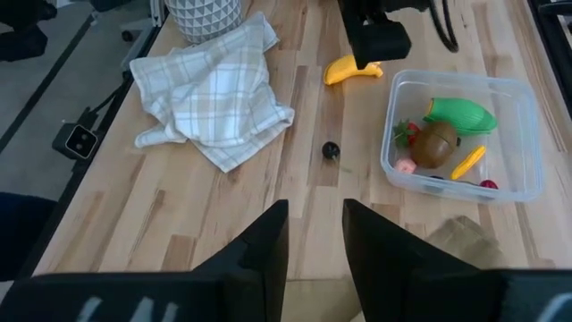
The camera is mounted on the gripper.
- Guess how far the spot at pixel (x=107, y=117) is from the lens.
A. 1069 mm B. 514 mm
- B
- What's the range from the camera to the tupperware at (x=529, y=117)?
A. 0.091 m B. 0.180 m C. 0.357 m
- C
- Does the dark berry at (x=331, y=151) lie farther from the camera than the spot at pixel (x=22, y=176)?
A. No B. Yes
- A
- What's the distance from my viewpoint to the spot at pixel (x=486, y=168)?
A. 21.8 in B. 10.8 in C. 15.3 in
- C
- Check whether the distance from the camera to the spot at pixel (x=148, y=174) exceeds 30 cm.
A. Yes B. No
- A
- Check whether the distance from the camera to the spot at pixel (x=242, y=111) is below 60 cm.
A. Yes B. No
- A
